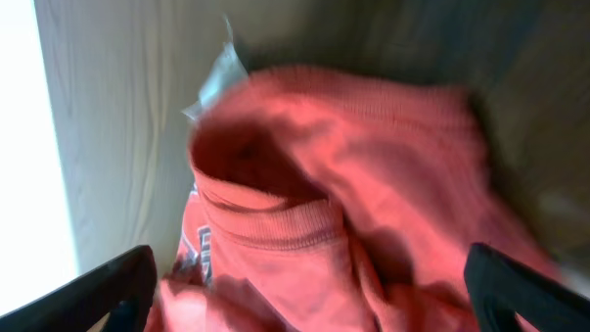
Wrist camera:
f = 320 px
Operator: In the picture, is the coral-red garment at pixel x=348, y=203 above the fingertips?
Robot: yes
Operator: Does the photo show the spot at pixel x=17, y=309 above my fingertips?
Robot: no
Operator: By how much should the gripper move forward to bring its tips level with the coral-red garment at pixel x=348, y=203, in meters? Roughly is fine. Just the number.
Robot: 0.04
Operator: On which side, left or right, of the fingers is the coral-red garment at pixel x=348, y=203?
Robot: right
